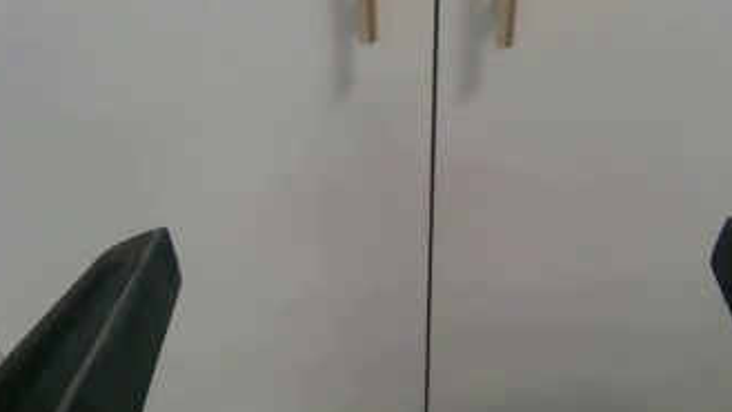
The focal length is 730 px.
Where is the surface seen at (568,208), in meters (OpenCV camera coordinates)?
(0.149, 0.002, 0.527)

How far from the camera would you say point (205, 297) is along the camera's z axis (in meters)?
0.604

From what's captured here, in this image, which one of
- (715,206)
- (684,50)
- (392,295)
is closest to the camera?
(684,50)

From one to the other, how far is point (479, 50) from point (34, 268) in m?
0.399

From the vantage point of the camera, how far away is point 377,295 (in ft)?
1.933

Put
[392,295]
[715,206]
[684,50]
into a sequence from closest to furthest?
[684,50] → [715,206] → [392,295]

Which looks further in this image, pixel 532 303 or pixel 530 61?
pixel 532 303

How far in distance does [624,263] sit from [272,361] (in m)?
0.315

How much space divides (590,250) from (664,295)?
8.0 cm

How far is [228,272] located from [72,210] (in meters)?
0.126

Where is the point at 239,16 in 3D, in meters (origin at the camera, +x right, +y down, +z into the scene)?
(-0.078, -0.116, 0.465)

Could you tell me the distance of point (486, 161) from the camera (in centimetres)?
51.0

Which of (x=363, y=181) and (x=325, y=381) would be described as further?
(x=325, y=381)

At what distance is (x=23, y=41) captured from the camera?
19.15 inches

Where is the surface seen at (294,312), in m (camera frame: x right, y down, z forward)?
(-0.060, 0.091, 0.607)

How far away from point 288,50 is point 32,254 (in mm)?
284

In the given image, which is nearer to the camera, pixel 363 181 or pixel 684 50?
pixel 684 50

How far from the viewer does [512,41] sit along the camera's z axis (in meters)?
0.442

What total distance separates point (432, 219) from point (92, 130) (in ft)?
0.824

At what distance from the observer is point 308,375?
2.142 ft

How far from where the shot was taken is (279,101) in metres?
0.496

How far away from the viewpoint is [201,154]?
52.5 centimetres

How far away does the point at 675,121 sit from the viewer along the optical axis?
0.481 metres
